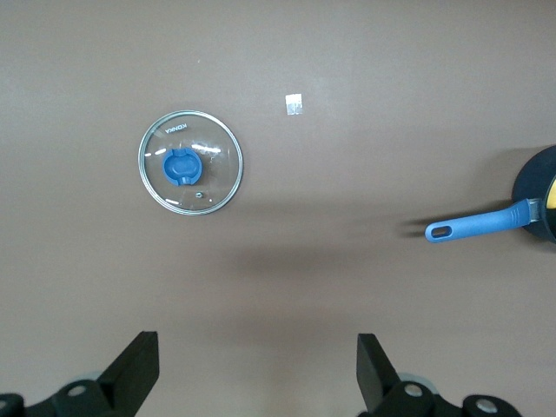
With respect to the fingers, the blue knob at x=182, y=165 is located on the left.
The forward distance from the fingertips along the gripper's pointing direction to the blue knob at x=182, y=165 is 35 centimeters.
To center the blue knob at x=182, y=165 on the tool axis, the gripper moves 14 centimeters left and 10 centimeters up.
